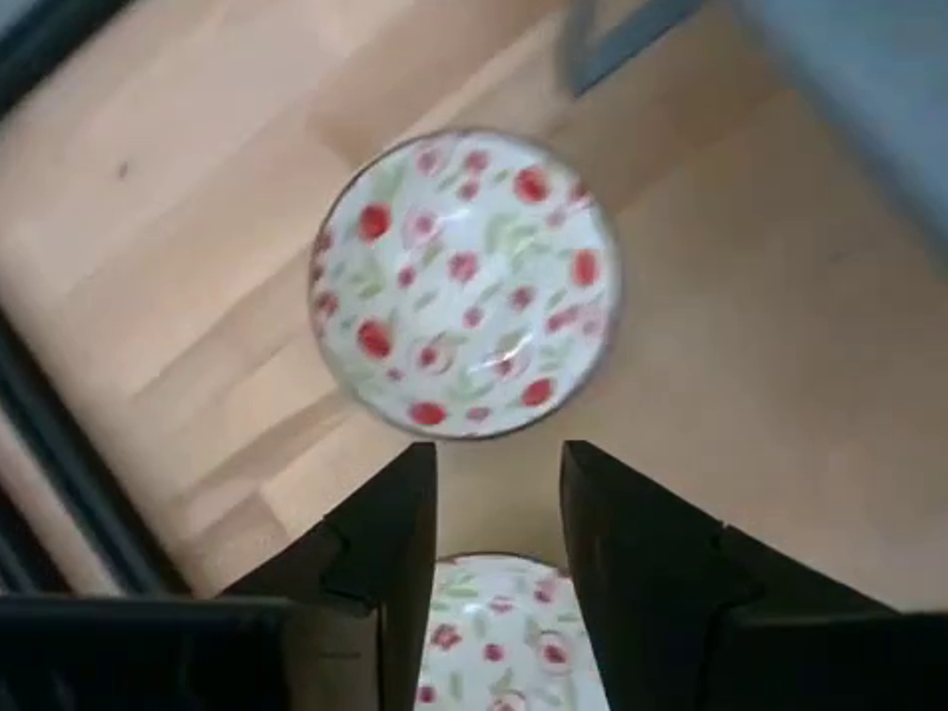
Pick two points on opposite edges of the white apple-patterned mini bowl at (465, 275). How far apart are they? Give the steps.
Physical span ≈ 12.1 cm
Opposite edges: (465, 130), (465, 437)
Apparent span = 437 − 130 = 307 px
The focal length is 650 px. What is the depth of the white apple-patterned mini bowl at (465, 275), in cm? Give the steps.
Distance from the camera = focal length × physical span ÷ apparent span = 650 × 12.1 ÷ 307 = 25.6 cm
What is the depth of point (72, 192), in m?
0.331
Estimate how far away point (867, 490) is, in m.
0.288
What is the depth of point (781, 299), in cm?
29.1
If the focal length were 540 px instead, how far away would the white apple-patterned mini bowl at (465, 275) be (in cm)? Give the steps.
Distance from the camera = focal length × physical span ÷ apparent span = 540 × 12.1 ÷ 307 = 21.3 cm
